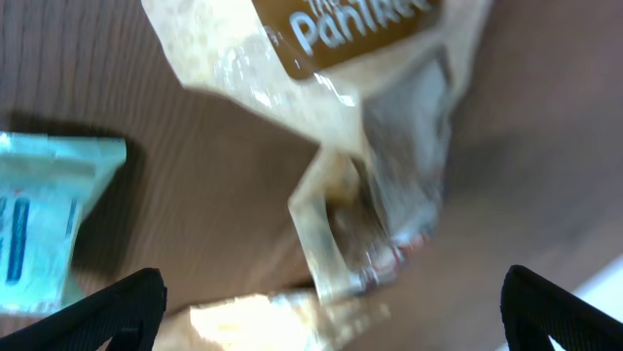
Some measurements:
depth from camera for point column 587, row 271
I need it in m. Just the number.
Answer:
0.315
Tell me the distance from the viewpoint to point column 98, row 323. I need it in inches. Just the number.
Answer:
2.7
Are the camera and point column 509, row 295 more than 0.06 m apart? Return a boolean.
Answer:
True
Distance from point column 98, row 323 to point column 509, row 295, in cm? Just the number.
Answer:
10.3
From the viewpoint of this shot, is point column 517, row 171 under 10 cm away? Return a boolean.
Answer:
False
